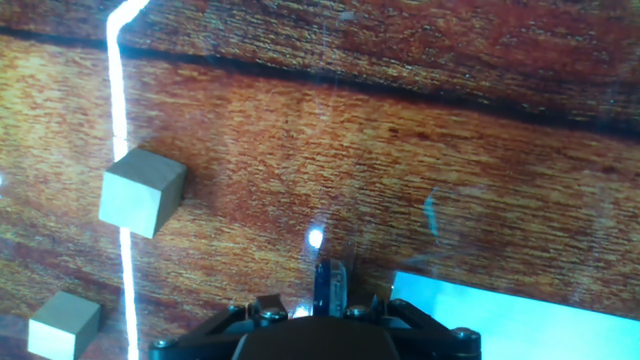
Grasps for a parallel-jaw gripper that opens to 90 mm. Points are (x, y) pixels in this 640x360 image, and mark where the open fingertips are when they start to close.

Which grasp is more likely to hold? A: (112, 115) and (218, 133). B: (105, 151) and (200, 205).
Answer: B

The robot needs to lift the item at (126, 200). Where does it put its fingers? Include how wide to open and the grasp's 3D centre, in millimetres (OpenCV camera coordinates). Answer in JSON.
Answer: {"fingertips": [[84, 169], [219, 207]], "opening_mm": 78, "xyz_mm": [-94, 7, 249]}

